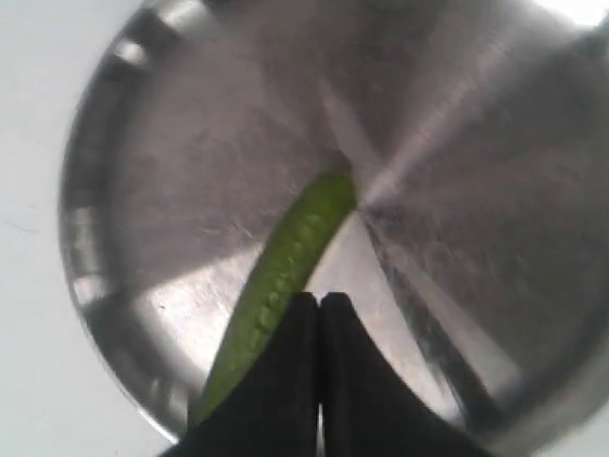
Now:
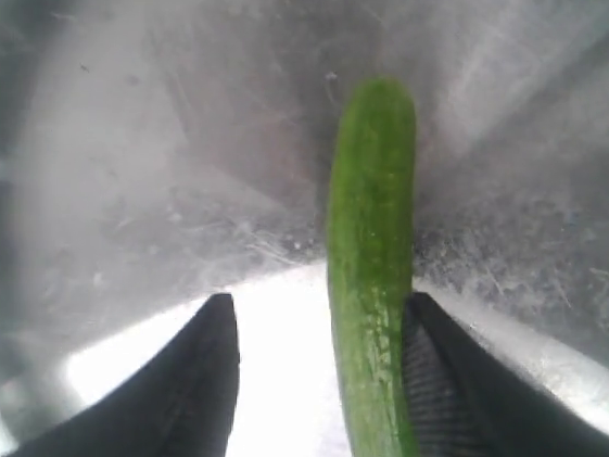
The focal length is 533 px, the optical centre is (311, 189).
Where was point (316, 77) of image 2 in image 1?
[365, 88]
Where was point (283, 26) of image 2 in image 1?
[353, 48]
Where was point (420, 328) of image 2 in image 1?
on the gripper
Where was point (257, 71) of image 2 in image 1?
[327, 73]
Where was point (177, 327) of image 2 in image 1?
on the gripper
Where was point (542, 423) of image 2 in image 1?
on the gripper
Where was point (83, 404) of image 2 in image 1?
on the gripper
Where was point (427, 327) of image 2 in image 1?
on the gripper
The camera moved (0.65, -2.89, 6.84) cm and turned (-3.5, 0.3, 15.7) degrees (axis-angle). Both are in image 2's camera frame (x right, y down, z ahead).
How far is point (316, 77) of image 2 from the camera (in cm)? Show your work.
In image 1: (365, 88)
Lens distortion: small
Without the rotation = (365, 88) rotated by (3.5, -0.3, -15.7) degrees = (329, 44)
Parallax in y = 44 - 77 = -33 px
Pixels from centre = 44 - 189 = -145 px
Depth = (focal length · move down - pixels from centre · move ahead) / parallax = (533 · (-2.89) - (-145) · 6.84) / (-33) = (-1540.37 - (-991.8)) / (-33) = -548.57 / (-33) = 16.6 cm
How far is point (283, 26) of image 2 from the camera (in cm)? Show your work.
In image 1: (353, 48)
Lens distortion: small
Without the rotation = (353, 48) rotated by (3.5, -0.3, -15.7) degrees = (306, 7)
Parallax in x = 306 - 283 = 23 px
Pixels from centre = 306 - 311 = -5 px
Depth = (focal length · move right - pixels from centre · move ahead) / parallax = (533 · 0.65 - (-5) · 6.84) / 23 = (346.45 - (-34.2)) / 23 = 380.65 / 23 = 16.6 cm
